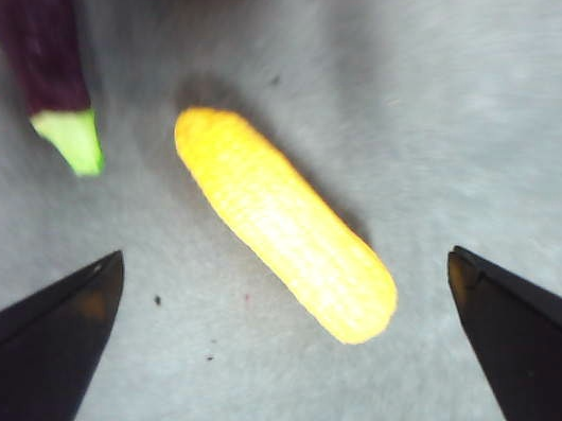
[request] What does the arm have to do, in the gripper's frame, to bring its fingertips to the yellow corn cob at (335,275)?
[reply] right by 0.8 inches, down by 1.8 inches and forward by 2.6 inches
